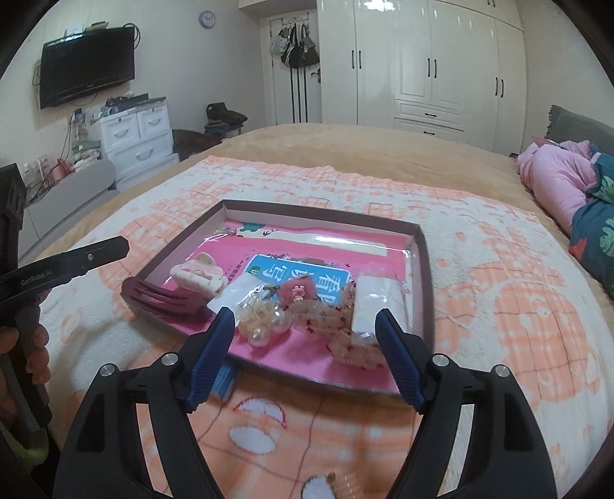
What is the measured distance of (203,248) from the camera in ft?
1.030

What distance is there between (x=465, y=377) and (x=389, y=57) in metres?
2.689

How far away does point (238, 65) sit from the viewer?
82.16 inches

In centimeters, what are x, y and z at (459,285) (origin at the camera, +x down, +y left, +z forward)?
(4.0, -18.3, 23.4)

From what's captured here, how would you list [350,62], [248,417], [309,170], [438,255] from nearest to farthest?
[248,417] → [438,255] → [309,170] → [350,62]

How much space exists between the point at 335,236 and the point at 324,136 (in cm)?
84.9

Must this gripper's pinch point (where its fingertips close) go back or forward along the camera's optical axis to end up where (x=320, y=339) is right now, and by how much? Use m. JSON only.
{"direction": "forward", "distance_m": 0.070}

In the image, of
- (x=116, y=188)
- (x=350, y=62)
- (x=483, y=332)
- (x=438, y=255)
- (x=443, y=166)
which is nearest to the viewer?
(x=483, y=332)

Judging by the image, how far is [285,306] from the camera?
0.208 m

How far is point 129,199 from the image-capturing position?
0.505 m

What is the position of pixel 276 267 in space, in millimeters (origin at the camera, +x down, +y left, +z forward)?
(18, 34, 276)

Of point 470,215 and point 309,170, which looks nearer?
point 470,215

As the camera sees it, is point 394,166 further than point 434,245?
Yes

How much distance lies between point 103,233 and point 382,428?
56.7 centimetres

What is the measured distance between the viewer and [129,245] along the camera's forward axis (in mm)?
330

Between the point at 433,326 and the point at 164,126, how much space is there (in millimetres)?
1779

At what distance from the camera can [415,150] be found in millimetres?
832

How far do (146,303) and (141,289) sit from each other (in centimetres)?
1.9

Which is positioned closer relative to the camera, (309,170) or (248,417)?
(248,417)

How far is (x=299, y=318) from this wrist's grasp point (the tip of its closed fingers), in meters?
0.053

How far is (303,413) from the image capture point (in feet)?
0.482

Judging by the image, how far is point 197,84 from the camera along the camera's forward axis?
5.558ft

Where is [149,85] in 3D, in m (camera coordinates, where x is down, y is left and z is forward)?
(-1.339, 1.240, 1.214)

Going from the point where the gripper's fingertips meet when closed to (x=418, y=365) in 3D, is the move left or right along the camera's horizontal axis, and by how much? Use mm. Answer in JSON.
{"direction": "right", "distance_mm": 40}

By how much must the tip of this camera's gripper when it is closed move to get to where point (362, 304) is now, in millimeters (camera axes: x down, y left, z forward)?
(2, -42, 41)

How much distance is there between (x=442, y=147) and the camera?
950 mm

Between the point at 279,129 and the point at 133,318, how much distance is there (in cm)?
127.8
